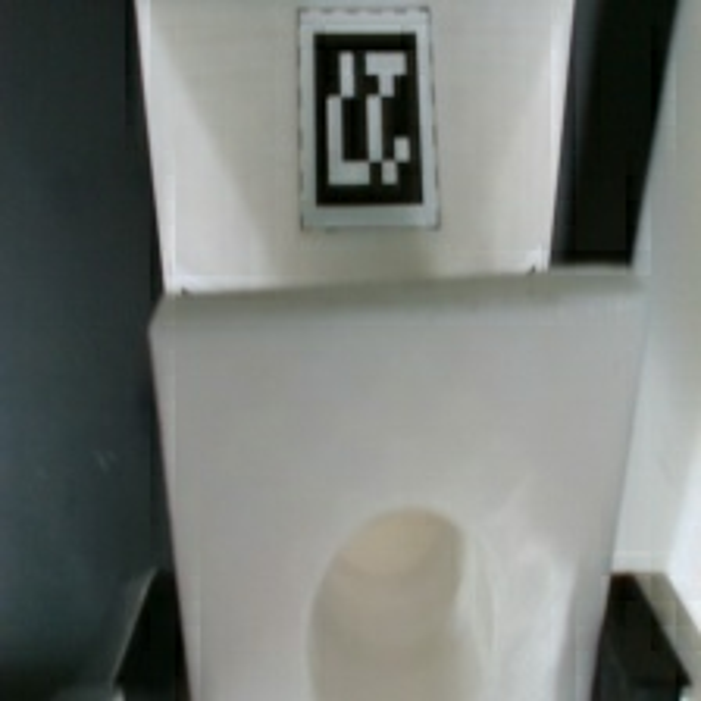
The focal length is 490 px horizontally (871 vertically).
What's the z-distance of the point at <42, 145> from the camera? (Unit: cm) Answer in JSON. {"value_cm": 10.7}
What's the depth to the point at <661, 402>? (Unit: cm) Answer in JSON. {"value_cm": 11.6}
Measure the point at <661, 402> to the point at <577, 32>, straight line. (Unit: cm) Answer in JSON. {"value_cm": 5.2}
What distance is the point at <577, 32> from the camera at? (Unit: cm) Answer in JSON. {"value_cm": 11.1}
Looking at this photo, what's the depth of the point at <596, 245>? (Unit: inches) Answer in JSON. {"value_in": 4.8}
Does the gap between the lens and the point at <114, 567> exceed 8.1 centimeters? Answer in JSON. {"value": true}
